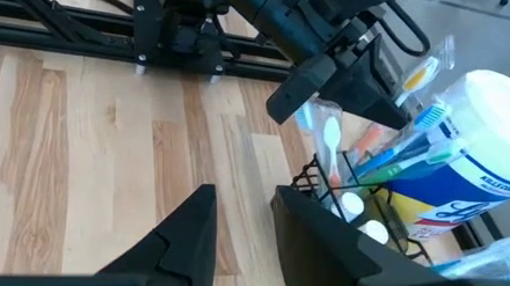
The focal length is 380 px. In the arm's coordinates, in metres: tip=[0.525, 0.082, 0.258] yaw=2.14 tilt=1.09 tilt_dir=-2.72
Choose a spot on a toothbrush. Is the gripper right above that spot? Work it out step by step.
Toothbrush: pixel (422, 75)
Going straight down, the gripper lands: below the picture
Gap right in the picture: about 0.177 m
Gap up in the picture: about 0.168 m
Picture right, in the arm's axes = (cos(yaw), sin(yaw)) = (cos(2.14), sin(2.14)) = (-0.539, 0.842)
Picture up, in the arm's axes = (-sin(yaw), cos(yaw)) = (-0.842, -0.539)
Move = gap right * picture right + gap up * picture up = 0.177 * (-0.539, 0.842) + 0.168 * (-0.842, -0.539) = (-0.237, 0.058) m
New position = tip + move = (0.525, 0.082) + (-0.237, 0.058) = (0.288, 0.140) m
Distance to move = sqrt((-0.237)^2 + 0.058^2) = 0.244 m
Lined up (within 0.02 m)? 0.244 >= 0.02, so no
